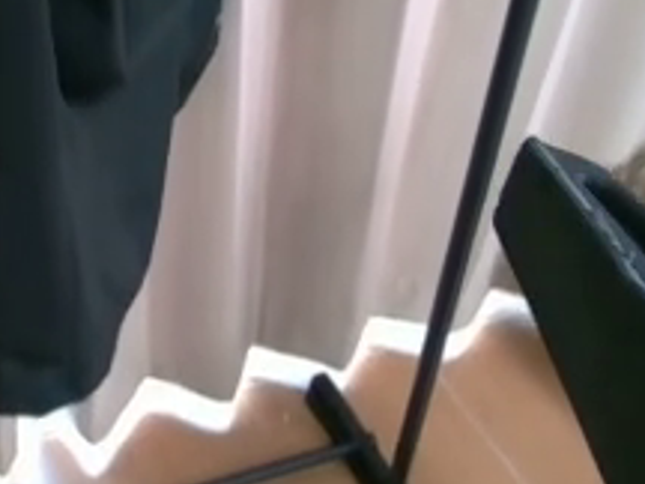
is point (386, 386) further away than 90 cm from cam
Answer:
Yep
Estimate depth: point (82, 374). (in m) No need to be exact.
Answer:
0.59 m
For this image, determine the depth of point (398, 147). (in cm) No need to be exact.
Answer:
120 cm
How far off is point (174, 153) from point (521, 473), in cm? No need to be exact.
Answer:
65 cm
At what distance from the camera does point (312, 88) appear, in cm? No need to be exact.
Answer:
115 cm
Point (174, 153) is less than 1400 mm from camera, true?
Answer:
Yep
